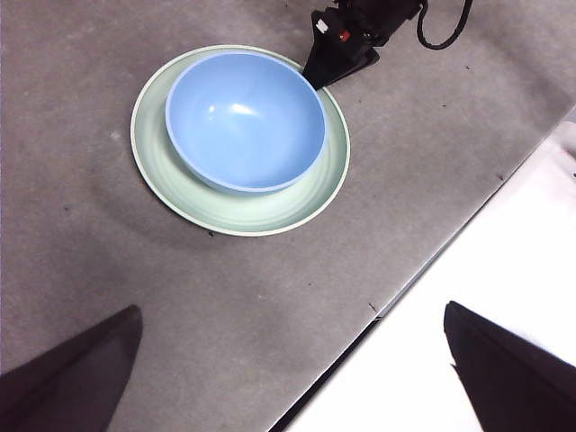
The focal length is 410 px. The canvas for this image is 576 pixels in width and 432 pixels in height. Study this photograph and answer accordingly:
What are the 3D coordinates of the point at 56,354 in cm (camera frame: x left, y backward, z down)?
(5.4, -9.2, 3.1)

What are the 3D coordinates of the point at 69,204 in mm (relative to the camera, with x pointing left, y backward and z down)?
(195, -356, -10)

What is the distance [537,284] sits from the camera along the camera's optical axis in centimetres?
40.2

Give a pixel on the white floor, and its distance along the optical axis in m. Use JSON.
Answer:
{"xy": [468, 298], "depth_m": 0.383}

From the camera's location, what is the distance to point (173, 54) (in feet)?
1.470

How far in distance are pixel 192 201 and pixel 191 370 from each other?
142 mm

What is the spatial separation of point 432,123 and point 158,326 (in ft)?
1.177

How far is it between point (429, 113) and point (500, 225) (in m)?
0.149

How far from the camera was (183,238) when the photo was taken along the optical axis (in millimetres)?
360

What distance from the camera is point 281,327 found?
13.44 inches

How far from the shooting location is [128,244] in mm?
349

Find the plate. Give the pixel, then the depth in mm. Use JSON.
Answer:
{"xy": [236, 213], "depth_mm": 367}

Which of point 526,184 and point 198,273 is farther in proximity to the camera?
point 526,184

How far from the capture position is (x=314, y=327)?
13.61 inches

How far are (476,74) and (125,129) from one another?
0.423 metres

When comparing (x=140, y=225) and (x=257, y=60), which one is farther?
(x=257, y=60)

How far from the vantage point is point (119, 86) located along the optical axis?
417 mm

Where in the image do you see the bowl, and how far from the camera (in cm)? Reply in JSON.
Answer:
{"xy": [245, 121], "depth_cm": 41.2}

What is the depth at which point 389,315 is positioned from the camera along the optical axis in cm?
36.2

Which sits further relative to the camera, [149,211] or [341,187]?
[341,187]
